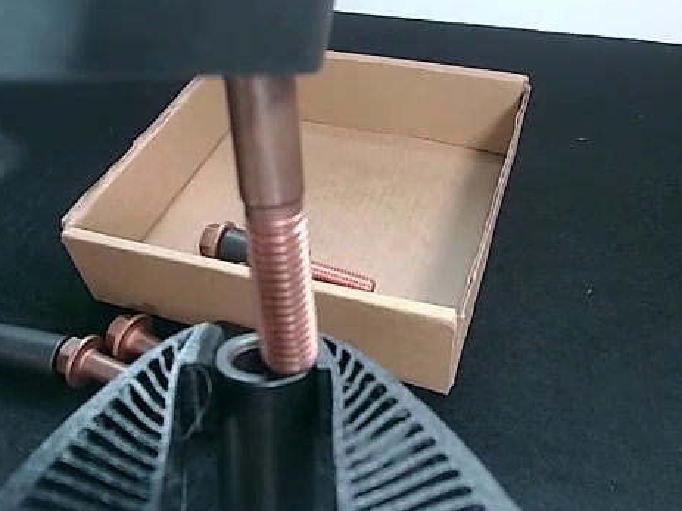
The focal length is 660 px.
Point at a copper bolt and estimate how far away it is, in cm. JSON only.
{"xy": [128, 336], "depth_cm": 25.4}
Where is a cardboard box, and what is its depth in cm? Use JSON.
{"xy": [410, 142], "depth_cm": 35.0}
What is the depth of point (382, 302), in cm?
21.8
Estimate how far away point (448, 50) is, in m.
0.419
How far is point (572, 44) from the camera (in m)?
0.412
